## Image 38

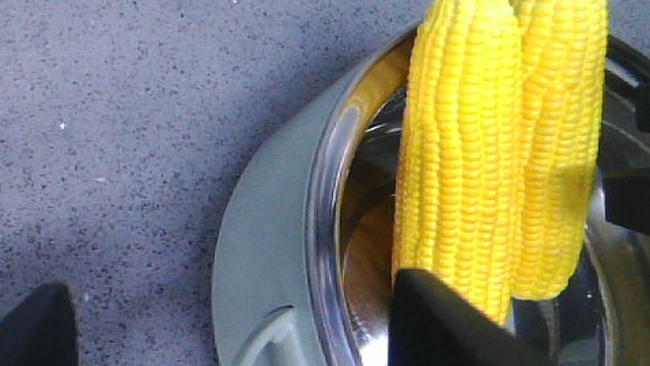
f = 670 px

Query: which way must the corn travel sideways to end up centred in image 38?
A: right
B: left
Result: B
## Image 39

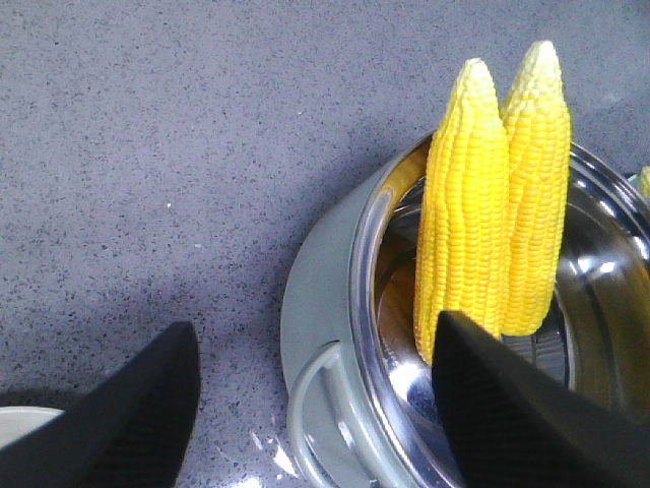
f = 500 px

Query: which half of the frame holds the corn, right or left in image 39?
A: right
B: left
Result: A
